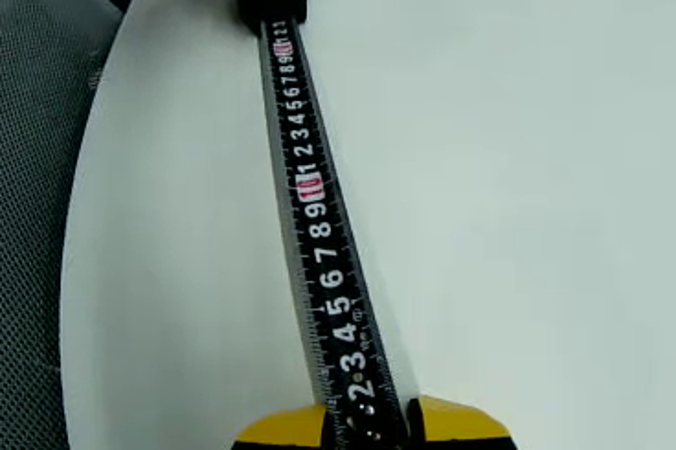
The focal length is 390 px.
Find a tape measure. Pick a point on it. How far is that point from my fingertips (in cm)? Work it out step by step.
Where the fingertips would meet: at (385, 398), depth ≈ 12.5 cm
Tape measure: at (335, 309), depth ≈ 13.2 cm
Ahead = object depth - fingertip depth = 13.2 - 12.5 = 0.7 cm
Right of the fingertips ≈ -1.8 cm
Down from the fingertips ≈ -3.1 cm
Distance = √(ahead² + right² + down²) = √(0.7² + (-1.8)² + (-3.1)²) = 3.7 cm
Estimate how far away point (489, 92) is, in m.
0.195
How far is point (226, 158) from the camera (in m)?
0.183
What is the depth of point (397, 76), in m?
0.203
